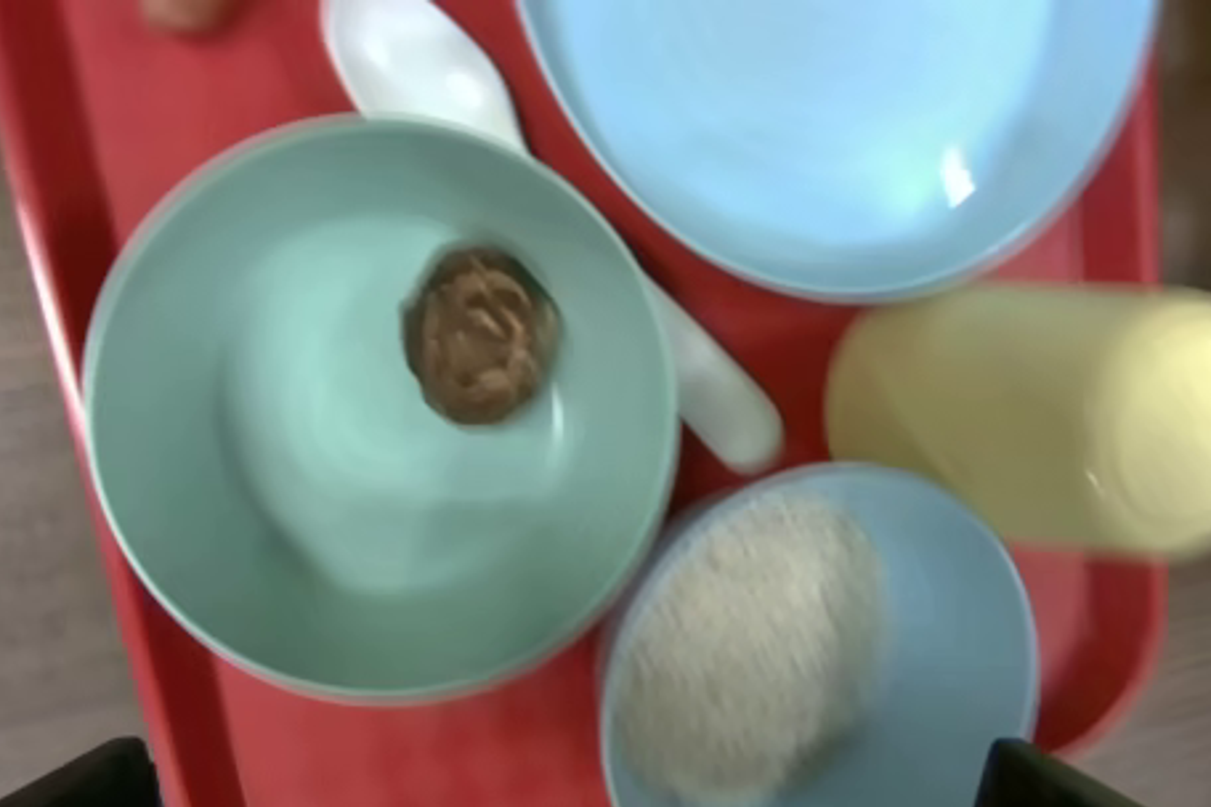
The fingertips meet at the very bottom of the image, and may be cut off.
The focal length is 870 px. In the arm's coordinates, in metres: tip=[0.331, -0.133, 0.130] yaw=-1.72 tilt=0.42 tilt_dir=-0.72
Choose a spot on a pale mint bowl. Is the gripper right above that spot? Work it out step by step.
Pale mint bowl: pixel (381, 548)
Going straight down, the gripper lands at: (452, 553)
Gap right in the picture: about -0.018 m
Gap up in the picture: about 0.001 m
Picture right, in the arm's axes = (cos(yaw), sin(yaw)) = (cos(-1.72), sin(-1.72)) = (-0.149, -0.989)
Picture up, in the arm's axes = (-sin(yaw), cos(yaw)) = (0.989, -0.149)
Move = gap right * picture right + gap up * picture up = -0.018 * (-0.149, -0.989) + 0.001 * (0.989, -0.149) = (0.004, 0.018) m
New position = tip + move = (0.331, -0.133) + (0.004, 0.018) = (0.335, -0.115) m
Distance to move = sqrt(0.004^2 + 0.018^2) = 0.018 m
Lined up (within 0.02 m)? 0.018 < 0.02, so yes
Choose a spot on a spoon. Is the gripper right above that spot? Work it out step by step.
Spoon: pixel (418, 70)
Going straight down, the gripper lands at: (452, 553)
Gap right in the picture: about -0.009 m
Gap up in the picture: about 0.118 m
Picture right, in the arm's axes = (cos(yaw), sin(yaw)) = (cos(-1.72), sin(-1.72)) = (-0.149, -0.989)
Picture up, in the arm's axes = (-sin(yaw), cos(yaw)) = (0.989, -0.149)
Move = gap right * picture right + gap up * picture up = -0.009 * (-0.149, -0.989) + 0.118 * (0.989, -0.149) = (0.118, -0.009) m
New position = tip + move = (0.331, -0.133) + (0.118, -0.009) = (0.449, -0.142) m
Distance to move = sqrt(0.118^2 + (-0.009)^2) = 0.118 m
Lined up (within 0.02 m)? 0.118 >= 0.02, so no
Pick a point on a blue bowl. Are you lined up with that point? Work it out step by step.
Blue bowl: pixel (853, 142)
Going straight down, the gripper lands at: (452, 553)
Gap right in the picture: about 0.111 m
Gap up in the picture: about 0.113 m
Picture right, in the arm's axes = (cos(yaw), sin(yaw)) = (cos(-1.72), sin(-1.72)) = (-0.149, -0.989)
Picture up, in the arm's axes = (-sin(yaw), cos(yaw)) = (0.989, -0.149)
Move = gap right * picture right + gap up * picture up = 0.111 * (-0.149, -0.989) + 0.113 * (0.989, -0.149) = (0.095, -0.127) m
New position = tip + move = (0.331, -0.133) + (0.095, -0.127) = (0.426, -0.260) m
Distance to move = sqrt(0.095^2 + (-0.127)^2) = 0.159 m
Lined up (within 0.02 m)? 0.159 >= 0.02, so no
